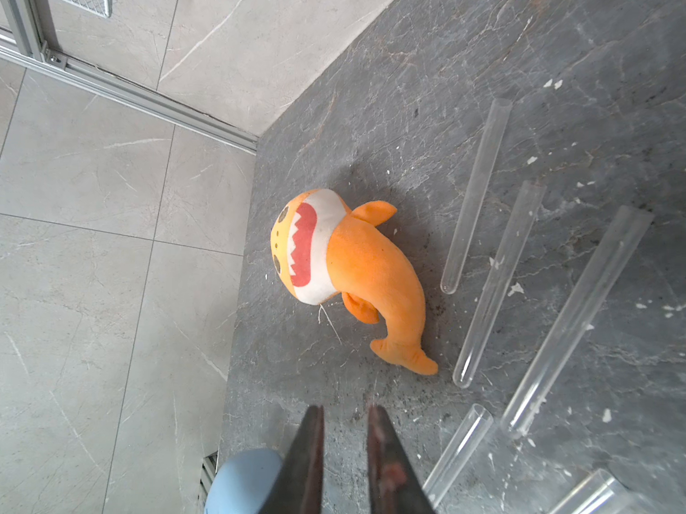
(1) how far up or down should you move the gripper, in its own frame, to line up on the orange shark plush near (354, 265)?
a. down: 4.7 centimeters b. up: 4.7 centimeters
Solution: a
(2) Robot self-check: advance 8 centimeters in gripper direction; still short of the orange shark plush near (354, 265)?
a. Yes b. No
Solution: a
